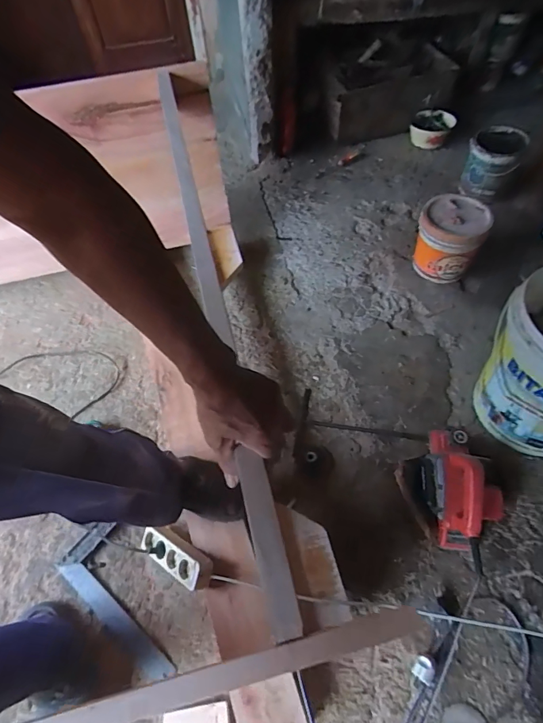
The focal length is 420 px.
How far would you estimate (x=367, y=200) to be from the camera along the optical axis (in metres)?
1.603

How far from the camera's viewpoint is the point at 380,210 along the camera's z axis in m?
1.584

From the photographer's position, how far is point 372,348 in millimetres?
1222

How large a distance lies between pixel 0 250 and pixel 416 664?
4.777ft

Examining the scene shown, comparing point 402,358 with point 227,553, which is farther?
point 402,358

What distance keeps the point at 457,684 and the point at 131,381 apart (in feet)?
3.361

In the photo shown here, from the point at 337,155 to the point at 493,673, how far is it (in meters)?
1.701

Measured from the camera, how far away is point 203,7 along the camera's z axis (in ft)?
5.819

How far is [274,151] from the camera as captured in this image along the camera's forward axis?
68.28 inches

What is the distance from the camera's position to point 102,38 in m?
1.966

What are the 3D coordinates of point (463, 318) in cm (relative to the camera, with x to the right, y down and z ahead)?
(56.8, -12.7, 124.7)

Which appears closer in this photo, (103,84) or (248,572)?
(248,572)

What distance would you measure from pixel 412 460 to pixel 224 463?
2.148 ft

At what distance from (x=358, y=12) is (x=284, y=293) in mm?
1138

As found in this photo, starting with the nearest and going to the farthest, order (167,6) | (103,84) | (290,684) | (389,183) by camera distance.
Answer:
1. (290,684)
2. (103,84)
3. (389,183)
4. (167,6)

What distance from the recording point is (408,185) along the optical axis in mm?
1585

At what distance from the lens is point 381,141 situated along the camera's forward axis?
173.2 cm

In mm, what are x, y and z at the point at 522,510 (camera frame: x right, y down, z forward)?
(570, 337, 956)

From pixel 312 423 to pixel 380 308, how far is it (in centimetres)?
45.7

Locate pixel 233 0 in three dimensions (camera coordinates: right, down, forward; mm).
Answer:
(-123, -1179, 1377)

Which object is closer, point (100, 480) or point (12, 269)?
point (100, 480)

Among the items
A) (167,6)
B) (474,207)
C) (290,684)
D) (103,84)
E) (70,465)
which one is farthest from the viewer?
(167,6)

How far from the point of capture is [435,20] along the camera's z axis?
166.4 centimetres
